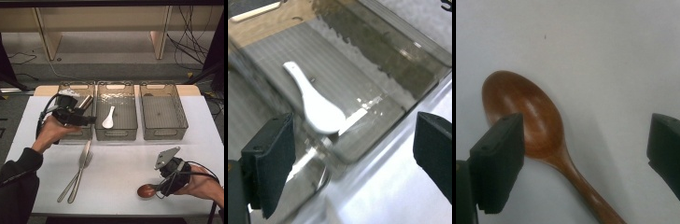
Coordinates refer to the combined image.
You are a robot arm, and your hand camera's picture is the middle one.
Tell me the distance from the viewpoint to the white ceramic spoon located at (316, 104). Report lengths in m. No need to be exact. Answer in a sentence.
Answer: The range from the camera to the white ceramic spoon located at (316, 104) is 0.26 meters.
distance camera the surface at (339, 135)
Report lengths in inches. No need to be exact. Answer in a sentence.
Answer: The surface at (339, 135) is at a depth of 10 inches.
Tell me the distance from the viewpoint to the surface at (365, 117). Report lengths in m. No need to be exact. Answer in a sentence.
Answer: The surface at (365, 117) has a depth from the camera of 0.28 meters.
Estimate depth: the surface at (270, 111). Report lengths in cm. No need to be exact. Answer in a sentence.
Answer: The surface at (270, 111) lies at roughly 25 centimeters from the camera.
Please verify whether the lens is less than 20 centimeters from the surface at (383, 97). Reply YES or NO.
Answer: NO.
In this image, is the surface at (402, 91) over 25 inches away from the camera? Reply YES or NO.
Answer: NO.
